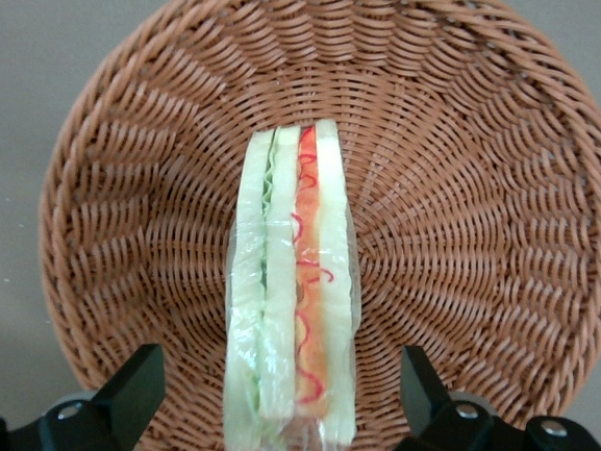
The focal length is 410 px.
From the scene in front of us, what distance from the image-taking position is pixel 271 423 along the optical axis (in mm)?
138

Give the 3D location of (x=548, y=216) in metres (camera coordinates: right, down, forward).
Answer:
(0.134, -0.005, 0.213)

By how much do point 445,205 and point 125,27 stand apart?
0.681 ft

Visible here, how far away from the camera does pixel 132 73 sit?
184 mm

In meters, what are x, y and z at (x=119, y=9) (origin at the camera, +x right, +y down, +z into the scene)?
(-0.101, -0.120, 0.227)

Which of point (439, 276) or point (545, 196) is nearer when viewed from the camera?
point (545, 196)

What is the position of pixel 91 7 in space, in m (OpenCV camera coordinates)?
(-0.116, -0.121, 0.227)

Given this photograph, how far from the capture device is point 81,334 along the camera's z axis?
214 mm

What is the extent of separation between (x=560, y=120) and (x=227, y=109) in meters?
0.17

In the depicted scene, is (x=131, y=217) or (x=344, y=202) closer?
(x=344, y=202)

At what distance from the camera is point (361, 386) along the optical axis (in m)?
0.26

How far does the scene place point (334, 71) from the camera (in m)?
0.22

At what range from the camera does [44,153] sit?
24.4cm

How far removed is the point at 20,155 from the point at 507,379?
0.32 m

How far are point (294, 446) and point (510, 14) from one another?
198 millimetres

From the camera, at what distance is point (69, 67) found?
23.4 centimetres

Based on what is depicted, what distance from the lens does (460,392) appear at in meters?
0.24

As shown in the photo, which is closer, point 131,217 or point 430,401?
point 430,401

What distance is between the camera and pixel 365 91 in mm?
223

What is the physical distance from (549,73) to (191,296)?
0.22 meters

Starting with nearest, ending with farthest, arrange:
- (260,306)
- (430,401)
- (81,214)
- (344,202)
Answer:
(430,401) → (260,306) → (344,202) → (81,214)

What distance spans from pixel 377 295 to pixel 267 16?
16.5 centimetres

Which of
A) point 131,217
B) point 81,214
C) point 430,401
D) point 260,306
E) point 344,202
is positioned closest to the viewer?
point 430,401
